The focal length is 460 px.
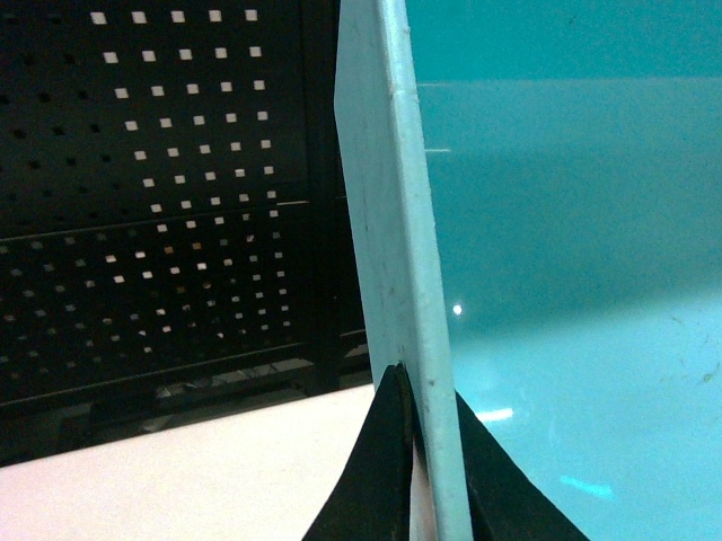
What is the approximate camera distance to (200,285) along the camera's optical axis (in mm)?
646

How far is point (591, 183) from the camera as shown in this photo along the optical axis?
188mm

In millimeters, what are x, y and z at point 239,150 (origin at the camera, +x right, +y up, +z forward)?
(-160, 159, 556)

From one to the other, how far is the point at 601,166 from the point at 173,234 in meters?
0.543

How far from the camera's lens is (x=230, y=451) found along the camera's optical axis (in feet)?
1.981

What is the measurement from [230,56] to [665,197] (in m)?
0.452

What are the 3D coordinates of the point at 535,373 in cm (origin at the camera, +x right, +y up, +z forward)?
(6.0, -3.4, 16.8)

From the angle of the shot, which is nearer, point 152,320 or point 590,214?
point 590,214

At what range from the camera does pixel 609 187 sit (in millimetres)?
191

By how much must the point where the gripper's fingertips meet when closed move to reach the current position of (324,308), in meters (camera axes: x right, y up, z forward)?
(-0.083, -0.021, 0.625)

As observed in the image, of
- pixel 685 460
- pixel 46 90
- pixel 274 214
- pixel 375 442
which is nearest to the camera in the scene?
pixel 375 442

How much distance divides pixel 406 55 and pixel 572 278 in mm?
142

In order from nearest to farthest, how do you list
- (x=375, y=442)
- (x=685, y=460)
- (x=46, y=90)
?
(x=375, y=442), (x=685, y=460), (x=46, y=90)

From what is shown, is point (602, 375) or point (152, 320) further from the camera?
point (152, 320)

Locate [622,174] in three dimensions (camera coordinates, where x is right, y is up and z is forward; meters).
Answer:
(0.106, 0.045, 0.192)

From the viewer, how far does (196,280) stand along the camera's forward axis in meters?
0.641

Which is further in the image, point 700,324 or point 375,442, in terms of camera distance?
point 700,324

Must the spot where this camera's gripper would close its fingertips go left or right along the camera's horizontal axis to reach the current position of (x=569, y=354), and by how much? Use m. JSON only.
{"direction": "right", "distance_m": 0.066}

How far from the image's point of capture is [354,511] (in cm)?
6.2

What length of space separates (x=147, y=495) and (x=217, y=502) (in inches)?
3.07

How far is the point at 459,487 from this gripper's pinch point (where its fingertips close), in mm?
34

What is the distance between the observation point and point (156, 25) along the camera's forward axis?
1.432ft

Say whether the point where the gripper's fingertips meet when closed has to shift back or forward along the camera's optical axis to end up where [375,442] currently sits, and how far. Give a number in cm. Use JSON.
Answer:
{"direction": "back", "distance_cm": 2.7}

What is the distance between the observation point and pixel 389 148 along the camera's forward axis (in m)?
0.069

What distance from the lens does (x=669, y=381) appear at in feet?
0.574

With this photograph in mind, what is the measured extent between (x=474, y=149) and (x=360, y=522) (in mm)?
140

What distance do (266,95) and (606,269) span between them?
17.85 inches
